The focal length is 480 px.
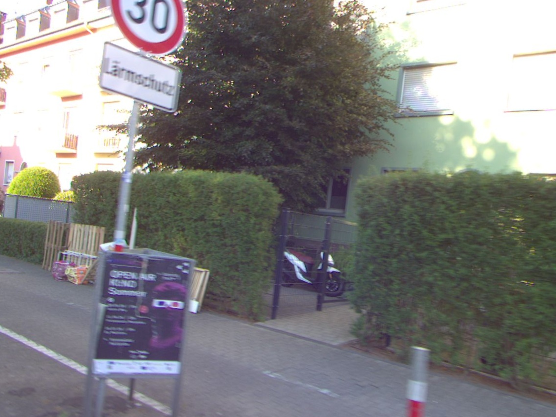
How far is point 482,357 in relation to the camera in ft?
18.0

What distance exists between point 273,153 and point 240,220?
4117 mm

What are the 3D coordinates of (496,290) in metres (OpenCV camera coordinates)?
(2.54, 0.91, 5.40)

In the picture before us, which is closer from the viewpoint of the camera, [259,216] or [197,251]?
[259,216]

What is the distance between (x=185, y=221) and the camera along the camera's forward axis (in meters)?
8.62

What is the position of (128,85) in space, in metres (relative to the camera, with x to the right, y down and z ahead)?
(-1.03, -0.82, 3.49)

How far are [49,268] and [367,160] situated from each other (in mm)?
9238

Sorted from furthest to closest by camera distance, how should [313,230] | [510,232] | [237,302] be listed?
[313,230] → [237,302] → [510,232]

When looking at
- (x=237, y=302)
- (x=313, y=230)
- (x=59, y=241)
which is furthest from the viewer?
(x=313, y=230)

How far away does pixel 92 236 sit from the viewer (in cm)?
1056

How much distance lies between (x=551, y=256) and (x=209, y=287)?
5.39 metres

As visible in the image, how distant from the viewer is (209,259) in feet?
27.3

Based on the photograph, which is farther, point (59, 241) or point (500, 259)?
point (59, 241)

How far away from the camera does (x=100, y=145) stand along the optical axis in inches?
924

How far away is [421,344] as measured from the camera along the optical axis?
20.1 feet

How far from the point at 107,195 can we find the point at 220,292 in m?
3.47

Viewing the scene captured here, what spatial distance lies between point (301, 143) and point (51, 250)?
6358mm

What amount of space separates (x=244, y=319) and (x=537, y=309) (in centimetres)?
467

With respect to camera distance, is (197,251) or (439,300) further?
(197,251)

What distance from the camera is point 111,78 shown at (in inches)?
134

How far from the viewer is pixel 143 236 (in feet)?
31.9

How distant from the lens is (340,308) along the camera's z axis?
31.5 feet

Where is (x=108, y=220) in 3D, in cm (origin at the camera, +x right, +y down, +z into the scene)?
(-351, 26, 1023)
